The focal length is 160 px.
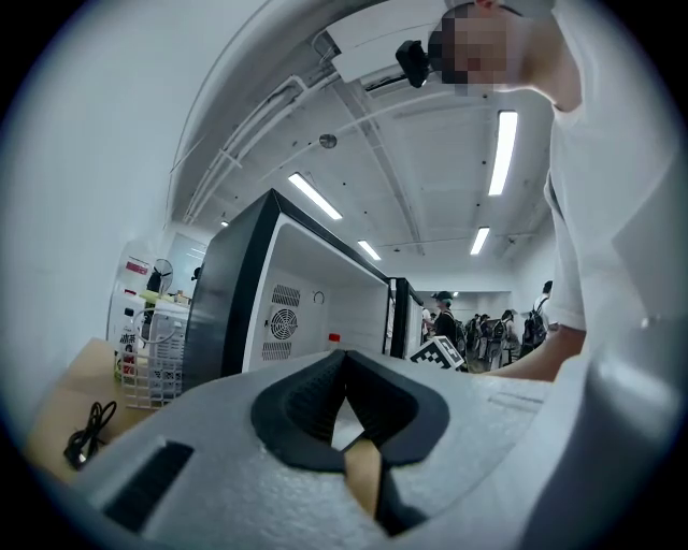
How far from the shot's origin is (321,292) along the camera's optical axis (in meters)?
0.544

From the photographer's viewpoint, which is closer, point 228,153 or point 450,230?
point 228,153

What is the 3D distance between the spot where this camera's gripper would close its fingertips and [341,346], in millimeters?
426

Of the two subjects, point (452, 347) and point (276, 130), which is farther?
point (276, 130)

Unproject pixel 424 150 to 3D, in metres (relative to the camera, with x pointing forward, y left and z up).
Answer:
(1.963, -1.195, 1.824)

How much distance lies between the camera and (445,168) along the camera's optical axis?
6.994 ft

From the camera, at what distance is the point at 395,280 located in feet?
1.563

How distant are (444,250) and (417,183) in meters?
2.918

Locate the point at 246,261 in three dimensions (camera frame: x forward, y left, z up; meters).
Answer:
(0.151, 0.100, 0.010)

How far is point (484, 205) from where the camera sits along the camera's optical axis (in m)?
2.573

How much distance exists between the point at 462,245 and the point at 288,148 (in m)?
4.951

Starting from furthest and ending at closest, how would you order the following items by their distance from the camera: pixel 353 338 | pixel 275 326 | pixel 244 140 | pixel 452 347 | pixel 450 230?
1. pixel 450 230
2. pixel 244 140
3. pixel 353 338
4. pixel 275 326
5. pixel 452 347

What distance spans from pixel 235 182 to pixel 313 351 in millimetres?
4431

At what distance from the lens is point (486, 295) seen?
449.8 centimetres

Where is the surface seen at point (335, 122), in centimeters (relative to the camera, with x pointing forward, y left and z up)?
(185.3, 12.5, 215.5)

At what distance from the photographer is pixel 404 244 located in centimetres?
488.8

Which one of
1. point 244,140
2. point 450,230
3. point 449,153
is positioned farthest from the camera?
point 450,230

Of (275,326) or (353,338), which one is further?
(353,338)

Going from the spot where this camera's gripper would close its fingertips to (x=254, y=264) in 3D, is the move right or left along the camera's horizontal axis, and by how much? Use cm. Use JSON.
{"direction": "left", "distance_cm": 10.3}

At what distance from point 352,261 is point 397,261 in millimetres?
5967

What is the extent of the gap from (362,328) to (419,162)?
2.822 metres

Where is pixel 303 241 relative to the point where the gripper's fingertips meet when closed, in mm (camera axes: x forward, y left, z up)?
(132, 71, 101)

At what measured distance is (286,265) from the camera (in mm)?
378

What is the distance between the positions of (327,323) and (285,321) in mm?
167

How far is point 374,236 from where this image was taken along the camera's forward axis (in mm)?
4872

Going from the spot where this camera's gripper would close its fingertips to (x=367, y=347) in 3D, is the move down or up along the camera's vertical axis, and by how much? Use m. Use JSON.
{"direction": "down", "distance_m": 0.169}

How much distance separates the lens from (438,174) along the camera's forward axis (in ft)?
7.554
